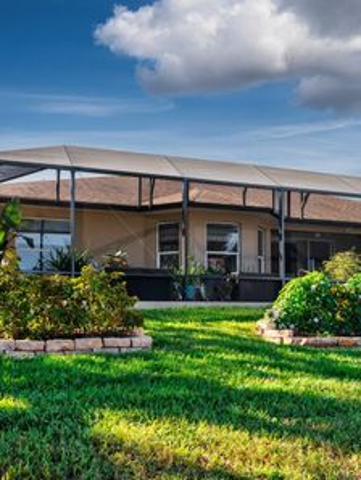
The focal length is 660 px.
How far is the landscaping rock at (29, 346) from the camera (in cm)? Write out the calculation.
Edges: (14, 345), (44, 346)
Actual span ≈ 30.1 cm
Apparent span = √((44 − 14)² + (346 − 345)²) = 30 px
Distance from the camera = focal length × actual span / apparent span = 660 × 30.1 / 30 = 662.2 cm
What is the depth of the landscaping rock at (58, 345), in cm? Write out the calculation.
Edges: (45, 345), (74, 345)
Actual span ≈ 30.3 cm
Apparent span = 74 − 45 = 29 px
Distance from the camera = focal length × actual span / apparent span = 660 × 30.3 / 29 = 689.6 cm
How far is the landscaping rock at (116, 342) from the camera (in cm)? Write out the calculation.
Edges: (103, 342), (131, 342)
Actual span ≈ 29.6 cm
Apparent span = 131 − 103 = 28 px
Distance from the camera = focal length × actual span / apparent span = 660 × 29.6 / 28 = 697.7 cm
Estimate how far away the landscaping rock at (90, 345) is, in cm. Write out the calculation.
Edges: (75, 345), (102, 343)
Actual span ≈ 28.9 cm
Apparent span = √((102 − 75)² + (345 − 343)²) = 27 px
Distance from the camera = focal length × actual span / apparent span = 660 × 28.9 / 27 = 706.4 cm
